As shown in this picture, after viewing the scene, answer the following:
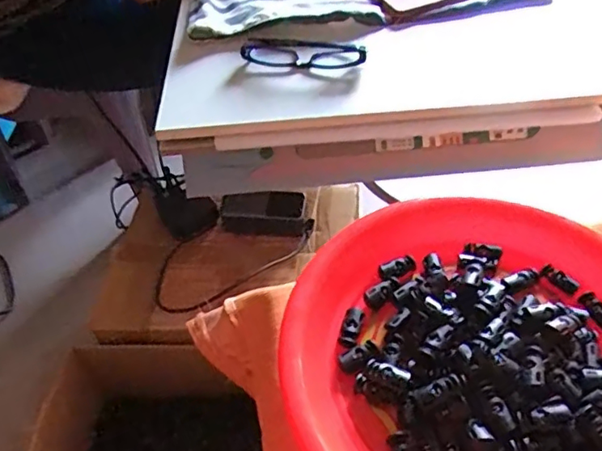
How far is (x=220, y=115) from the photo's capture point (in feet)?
1.85

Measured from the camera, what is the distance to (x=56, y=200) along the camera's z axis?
1.25m

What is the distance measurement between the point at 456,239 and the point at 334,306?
0.11 metres

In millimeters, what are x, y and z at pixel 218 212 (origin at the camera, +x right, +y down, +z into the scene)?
(-130, -21, 882)

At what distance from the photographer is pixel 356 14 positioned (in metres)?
0.65

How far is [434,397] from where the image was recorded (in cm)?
33.4

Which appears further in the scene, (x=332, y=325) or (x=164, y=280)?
(x=164, y=280)

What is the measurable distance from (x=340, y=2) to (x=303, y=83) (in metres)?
0.16

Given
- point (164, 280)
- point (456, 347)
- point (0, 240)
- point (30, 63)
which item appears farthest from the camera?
point (0, 240)

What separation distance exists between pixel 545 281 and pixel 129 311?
576 millimetres

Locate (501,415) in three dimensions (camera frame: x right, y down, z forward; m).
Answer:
(0.115, 0.109, 0.323)

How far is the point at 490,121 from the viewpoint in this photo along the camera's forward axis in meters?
0.57

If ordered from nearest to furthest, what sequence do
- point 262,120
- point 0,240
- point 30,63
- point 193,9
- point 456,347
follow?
point 456,347, point 262,120, point 193,9, point 30,63, point 0,240

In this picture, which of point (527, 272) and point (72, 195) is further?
point (72, 195)

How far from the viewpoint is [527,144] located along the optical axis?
66.6 cm

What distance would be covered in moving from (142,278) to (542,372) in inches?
24.41

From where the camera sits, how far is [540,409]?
321mm

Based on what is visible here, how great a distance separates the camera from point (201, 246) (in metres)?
0.87

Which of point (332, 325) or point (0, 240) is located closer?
point (332, 325)

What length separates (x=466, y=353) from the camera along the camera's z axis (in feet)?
1.14

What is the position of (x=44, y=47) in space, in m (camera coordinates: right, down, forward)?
(-0.422, -0.294, 0.927)

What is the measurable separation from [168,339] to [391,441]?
1.719 ft

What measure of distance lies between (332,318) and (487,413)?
114 millimetres
